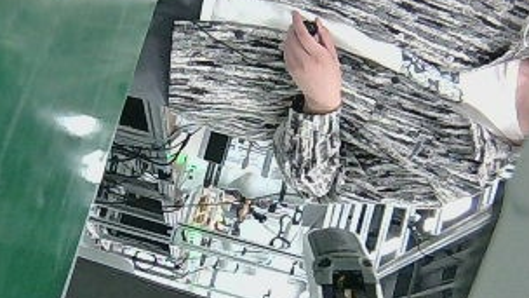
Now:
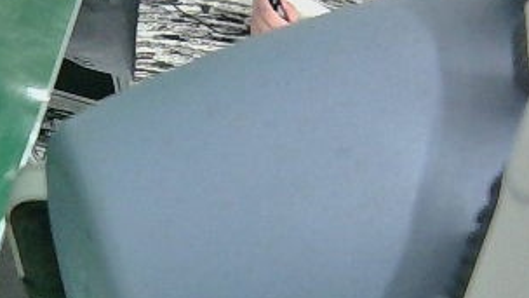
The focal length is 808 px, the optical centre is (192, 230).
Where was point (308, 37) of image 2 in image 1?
moved
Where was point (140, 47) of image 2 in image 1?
[174, 74]
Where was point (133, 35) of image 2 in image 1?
[166, 62]
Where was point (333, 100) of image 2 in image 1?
moved
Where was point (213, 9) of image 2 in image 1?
[246, 35]
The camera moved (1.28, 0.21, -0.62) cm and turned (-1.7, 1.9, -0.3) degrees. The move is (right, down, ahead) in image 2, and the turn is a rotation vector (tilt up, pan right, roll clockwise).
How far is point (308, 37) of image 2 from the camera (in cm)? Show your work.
Match in image 1: it moved, so can't triangulate
Estimated depth ≈ 13.0 cm
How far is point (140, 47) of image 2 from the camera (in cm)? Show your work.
Match in image 1: (174, 74)
Lens distortion: small
Corrected for the turn = (174, 74) rotated by (1.7, -1.9, 0.3) degrees = (148, 49)
Disparity in x = 148 - 140 = 8 px, too small to triangulate
Estimated depth ≈ 130.4 cm
